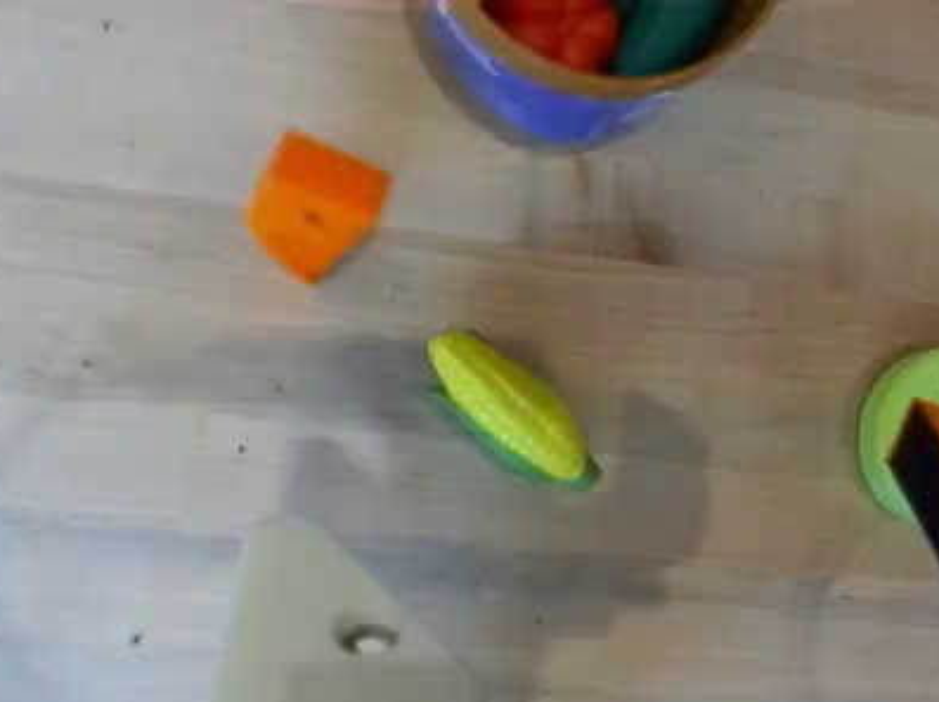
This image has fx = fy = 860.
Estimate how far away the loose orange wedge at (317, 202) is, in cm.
44.3
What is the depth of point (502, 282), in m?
0.479
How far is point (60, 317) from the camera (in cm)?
44.0
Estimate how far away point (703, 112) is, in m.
0.503
